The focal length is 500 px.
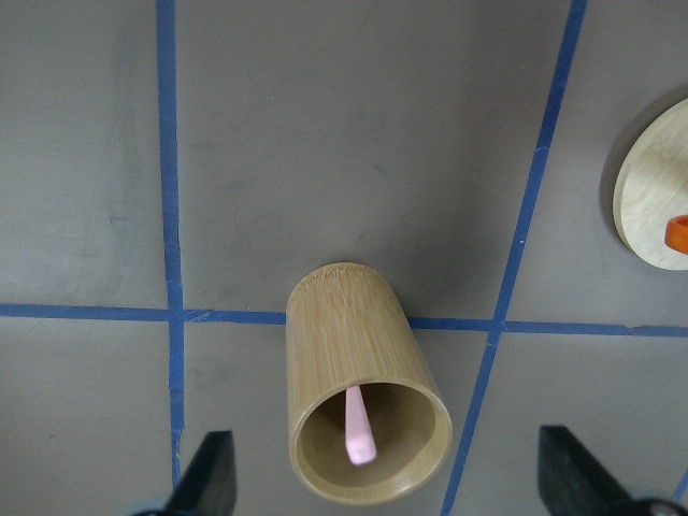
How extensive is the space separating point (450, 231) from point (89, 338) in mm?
263

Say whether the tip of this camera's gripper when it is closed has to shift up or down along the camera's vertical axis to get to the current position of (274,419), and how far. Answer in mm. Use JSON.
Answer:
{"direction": "down", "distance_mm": 71}

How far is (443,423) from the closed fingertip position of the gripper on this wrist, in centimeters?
10.2

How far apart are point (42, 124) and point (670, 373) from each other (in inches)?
20.04

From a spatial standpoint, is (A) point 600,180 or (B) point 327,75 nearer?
(B) point 327,75

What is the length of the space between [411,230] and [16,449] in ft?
1.12

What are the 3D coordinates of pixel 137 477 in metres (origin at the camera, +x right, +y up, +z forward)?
(-0.173, -0.181, 0.402)

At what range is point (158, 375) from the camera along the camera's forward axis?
0.36 meters

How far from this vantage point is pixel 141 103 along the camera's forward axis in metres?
0.29

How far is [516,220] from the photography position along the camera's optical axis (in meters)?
0.35

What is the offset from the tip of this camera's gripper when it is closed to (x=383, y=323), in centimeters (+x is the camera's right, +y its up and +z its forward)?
(0.8, 2.2, 12.0)

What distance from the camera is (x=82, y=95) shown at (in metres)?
0.28

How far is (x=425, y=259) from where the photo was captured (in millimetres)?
353

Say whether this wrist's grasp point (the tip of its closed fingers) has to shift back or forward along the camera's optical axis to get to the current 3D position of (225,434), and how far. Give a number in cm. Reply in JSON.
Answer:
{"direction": "back", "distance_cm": 2.2}

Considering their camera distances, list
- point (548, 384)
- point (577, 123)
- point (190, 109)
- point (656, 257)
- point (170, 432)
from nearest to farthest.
point (190, 109)
point (577, 123)
point (656, 257)
point (170, 432)
point (548, 384)

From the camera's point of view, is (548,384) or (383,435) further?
(548,384)

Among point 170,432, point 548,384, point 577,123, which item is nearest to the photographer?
point 577,123

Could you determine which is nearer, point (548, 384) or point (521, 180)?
point (521, 180)

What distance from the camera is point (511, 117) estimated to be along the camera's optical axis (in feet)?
1.05

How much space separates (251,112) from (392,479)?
0.23m

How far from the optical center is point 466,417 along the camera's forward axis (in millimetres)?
419

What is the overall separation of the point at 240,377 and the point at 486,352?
0.631 ft

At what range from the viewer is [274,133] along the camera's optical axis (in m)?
0.30

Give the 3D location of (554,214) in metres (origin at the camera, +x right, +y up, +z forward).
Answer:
(0.144, 0.028, 0.351)

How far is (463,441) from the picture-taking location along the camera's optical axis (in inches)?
16.95

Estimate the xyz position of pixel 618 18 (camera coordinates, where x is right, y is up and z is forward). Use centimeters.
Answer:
(16.4, 14.5, 30.2)

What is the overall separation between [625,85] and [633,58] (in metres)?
0.02
